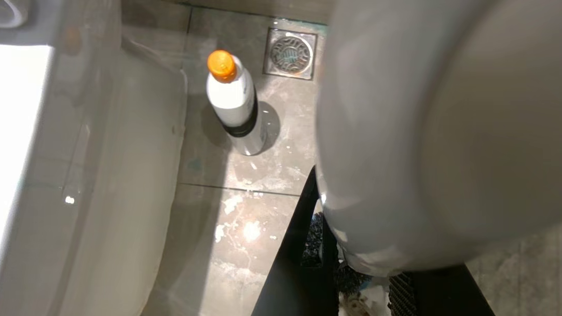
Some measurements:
Question: Which would a lidar pulse from the camera bounce back from sooner: the orange cap seen at 221,65 or the floor drain seen at 291,51?
Answer: the orange cap

Question: To touch the floor drain seen at 291,51, would the camera have to travel farther than the orange cap seen at 221,65 is from it?
Answer: yes

